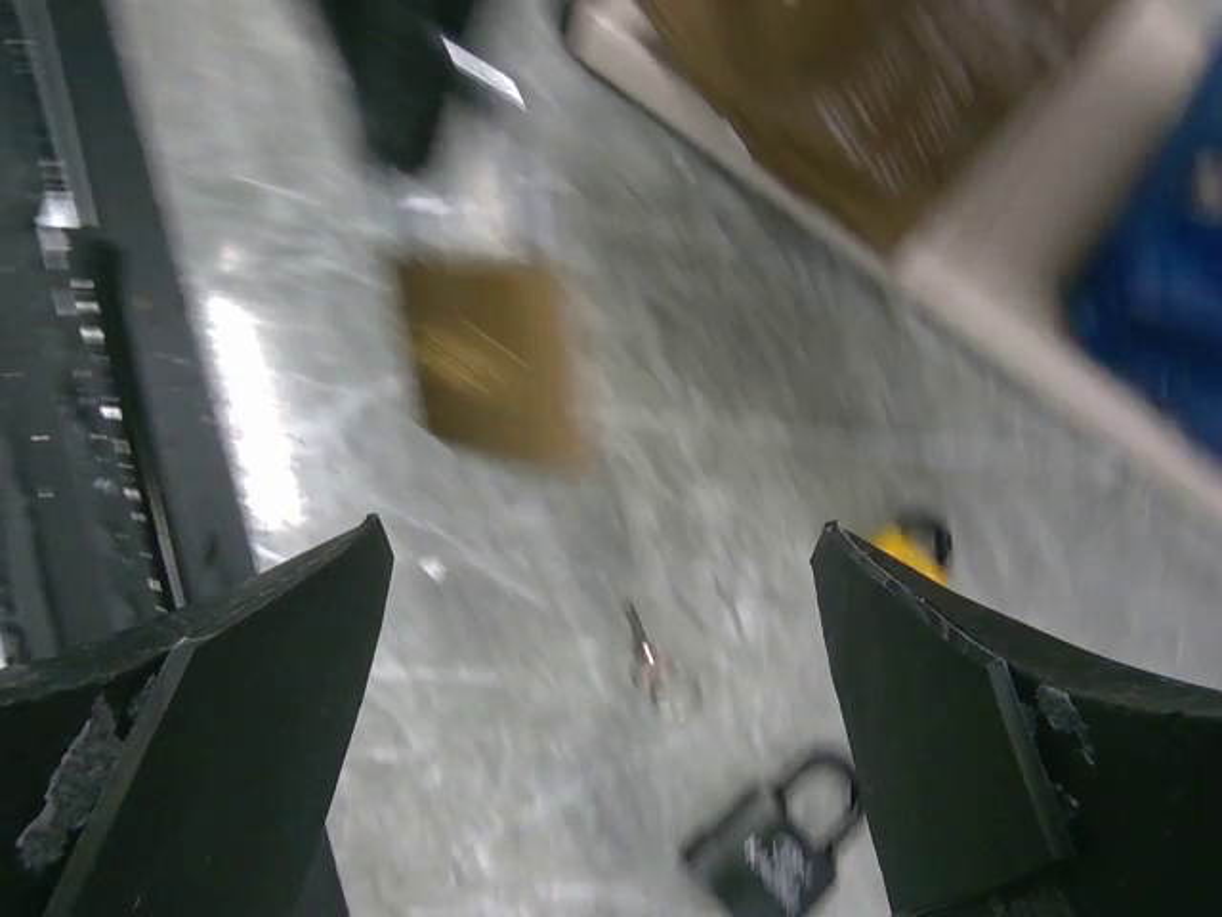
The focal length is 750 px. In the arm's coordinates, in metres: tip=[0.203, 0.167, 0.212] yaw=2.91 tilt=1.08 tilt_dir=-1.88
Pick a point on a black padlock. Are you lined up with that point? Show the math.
Black padlock: pixel (760, 868)
Spot straight below the gripper: (550, 582)
Error right in the image ≈ 0.091 m
Error up in the image ≈ -0.119 m
Image right, in the arm's axes = (cos(yaw), sin(yaw)) = (cos(2.91), sin(2.91)) = (-0.973, 0.230)
Image up, in the arm's axes = (-sin(yaw), cos(yaw)) = (-0.230, -0.973)
Move = error right · image right + error up · image up = 0.091 · (-0.973, 0.230) + (-0.119) · (-0.230, -0.973) = (-0.061, 0.137) m
Target = tip + move = (0.203, 0.167) + (-0.061, 0.137) = (0.142, 0.304) m
Distance to move = √((-0.061)² + 0.137²) = 0.150 m
Lined up (within 0.02 m)? 0.150 ≥ 0.02, so no
